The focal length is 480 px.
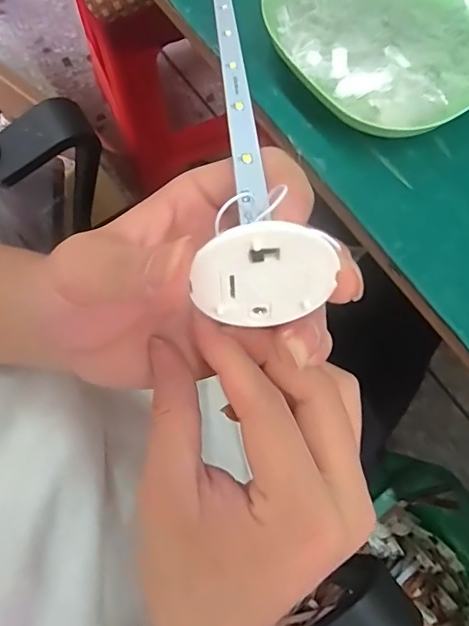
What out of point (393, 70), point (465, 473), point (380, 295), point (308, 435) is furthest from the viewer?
point (465, 473)

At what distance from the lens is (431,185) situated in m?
0.268

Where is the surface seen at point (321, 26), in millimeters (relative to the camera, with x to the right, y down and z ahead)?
(53, -175, 272)

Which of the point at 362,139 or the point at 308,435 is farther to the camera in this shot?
the point at 362,139

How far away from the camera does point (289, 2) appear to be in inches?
10.64

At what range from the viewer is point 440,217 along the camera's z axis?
26.4 centimetres

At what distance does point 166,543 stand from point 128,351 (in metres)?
0.069

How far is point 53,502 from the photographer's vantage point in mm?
255

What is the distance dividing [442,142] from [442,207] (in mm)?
40

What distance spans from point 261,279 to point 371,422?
41.6 cm

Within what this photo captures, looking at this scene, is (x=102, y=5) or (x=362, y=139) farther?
(x=102, y=5)

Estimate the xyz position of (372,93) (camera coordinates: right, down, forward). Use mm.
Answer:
(80, -129, 266)

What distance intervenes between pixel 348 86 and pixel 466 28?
0.087m

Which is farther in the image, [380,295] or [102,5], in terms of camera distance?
[102,5]

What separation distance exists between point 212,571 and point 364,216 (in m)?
0.191

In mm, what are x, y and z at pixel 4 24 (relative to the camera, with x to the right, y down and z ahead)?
(-611, -771, 1175)

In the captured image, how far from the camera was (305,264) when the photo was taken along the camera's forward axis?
120mm

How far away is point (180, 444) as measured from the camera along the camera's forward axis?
18.0 cm

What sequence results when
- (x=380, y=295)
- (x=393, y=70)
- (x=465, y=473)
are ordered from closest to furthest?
(x=393, y=70) < (x=380, y=295) < (x=465, y=473)

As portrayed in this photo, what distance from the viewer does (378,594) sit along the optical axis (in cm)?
39.7

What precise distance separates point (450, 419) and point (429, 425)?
1.65 inches

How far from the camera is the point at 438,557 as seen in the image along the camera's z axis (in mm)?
872

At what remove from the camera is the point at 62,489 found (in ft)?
0.867
